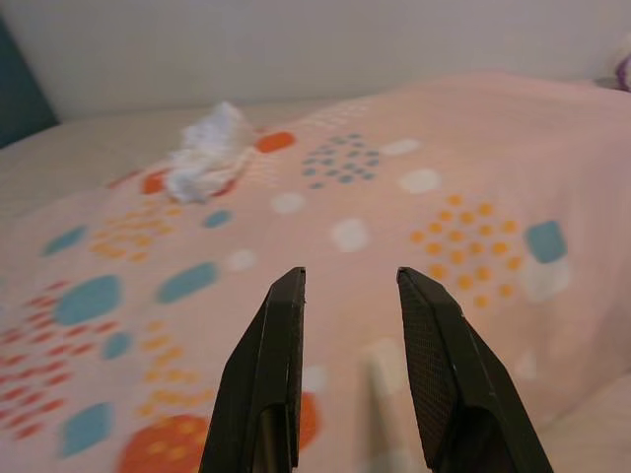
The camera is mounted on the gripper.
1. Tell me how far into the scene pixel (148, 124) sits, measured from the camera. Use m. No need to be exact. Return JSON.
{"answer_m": 0.87}
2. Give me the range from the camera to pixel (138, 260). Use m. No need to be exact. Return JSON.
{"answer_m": 0.20}
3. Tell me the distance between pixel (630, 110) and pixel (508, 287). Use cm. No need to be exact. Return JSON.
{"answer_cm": 18}
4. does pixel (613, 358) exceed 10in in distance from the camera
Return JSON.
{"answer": false}
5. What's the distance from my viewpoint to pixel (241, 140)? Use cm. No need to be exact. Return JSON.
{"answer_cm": 27}
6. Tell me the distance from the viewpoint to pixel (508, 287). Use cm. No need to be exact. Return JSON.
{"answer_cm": 18}
